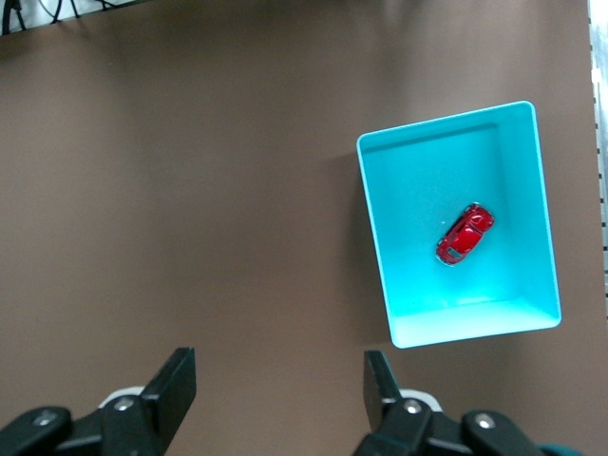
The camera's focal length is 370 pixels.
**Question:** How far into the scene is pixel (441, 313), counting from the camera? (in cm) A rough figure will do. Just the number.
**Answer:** 62

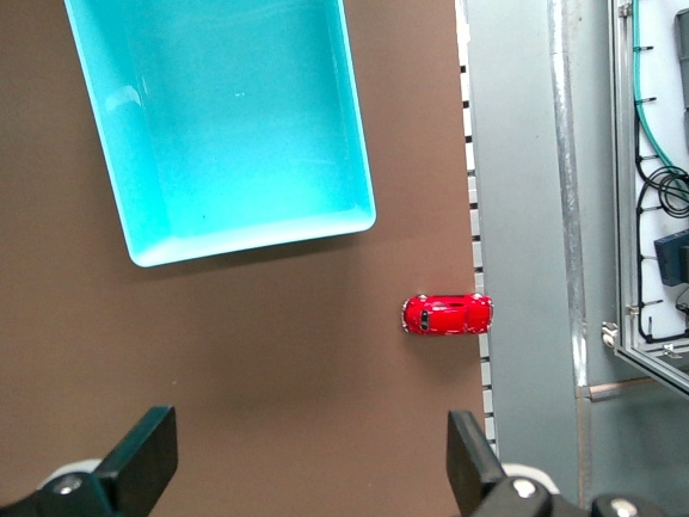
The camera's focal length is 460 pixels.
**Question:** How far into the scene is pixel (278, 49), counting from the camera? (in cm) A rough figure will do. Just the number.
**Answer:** 51

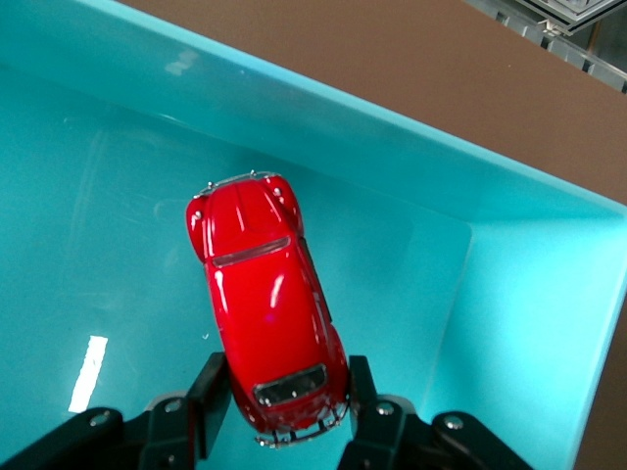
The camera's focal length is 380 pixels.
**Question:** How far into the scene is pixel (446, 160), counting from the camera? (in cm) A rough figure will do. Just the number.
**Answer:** 15

